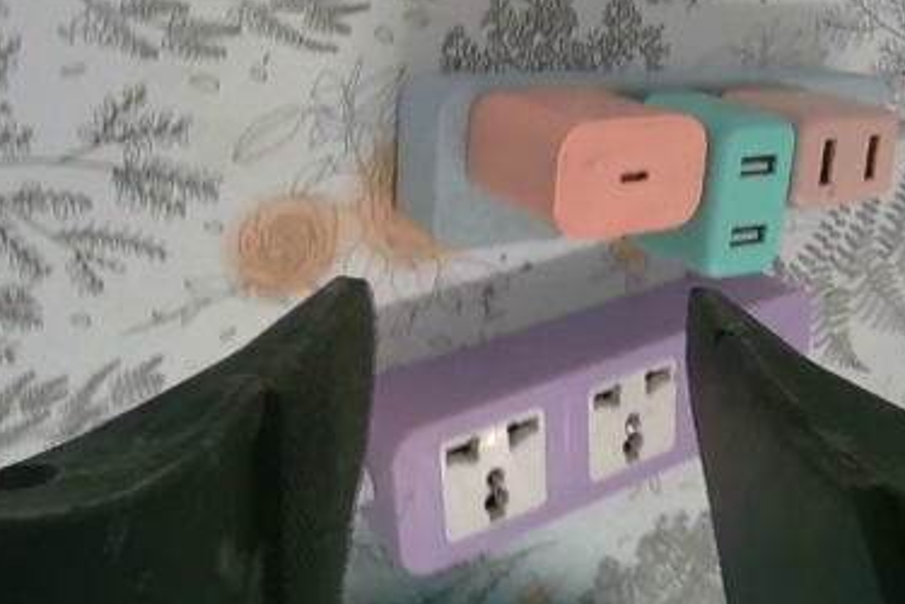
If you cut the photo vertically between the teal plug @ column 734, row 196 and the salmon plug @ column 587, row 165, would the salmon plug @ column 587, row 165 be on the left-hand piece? yes
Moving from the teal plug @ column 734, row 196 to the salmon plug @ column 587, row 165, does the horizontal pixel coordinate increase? no
